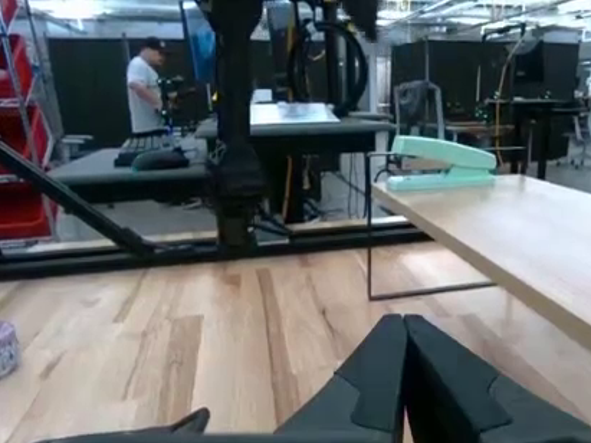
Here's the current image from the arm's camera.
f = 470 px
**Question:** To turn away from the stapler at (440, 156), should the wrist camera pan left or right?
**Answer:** left

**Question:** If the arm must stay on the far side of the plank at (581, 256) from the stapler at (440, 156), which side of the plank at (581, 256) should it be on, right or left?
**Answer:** right

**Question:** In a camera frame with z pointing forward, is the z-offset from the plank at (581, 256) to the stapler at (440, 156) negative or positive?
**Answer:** positive

